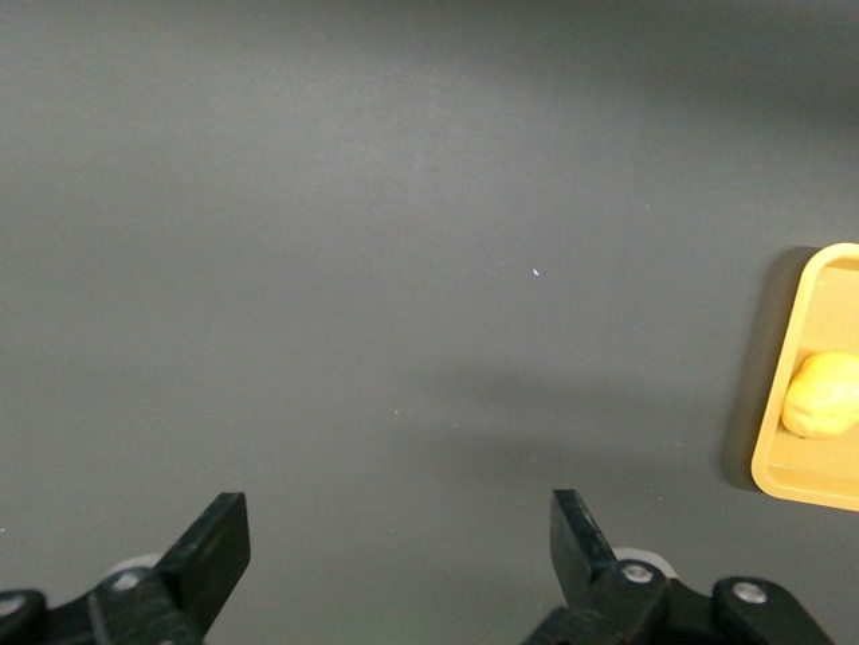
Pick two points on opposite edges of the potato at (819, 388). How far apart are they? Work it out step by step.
Actual size ≈ 8.4 cm
Opposite edges: (819, 352), (819, 438)
Size in the image = 438 - 352 = 86 px
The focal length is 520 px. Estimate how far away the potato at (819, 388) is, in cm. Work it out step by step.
Distance from the camera = focal length × actual size / size in the image = 520 × 8.4 / 86 = 50.8 cm
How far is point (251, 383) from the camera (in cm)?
59.1
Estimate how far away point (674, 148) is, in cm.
51.3
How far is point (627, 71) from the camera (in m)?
0.51
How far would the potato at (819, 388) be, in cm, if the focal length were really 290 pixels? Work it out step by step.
Distance from the camera = focal length × actual size / size in the image = 290 × 8.4 / 86 = 28.3 cm
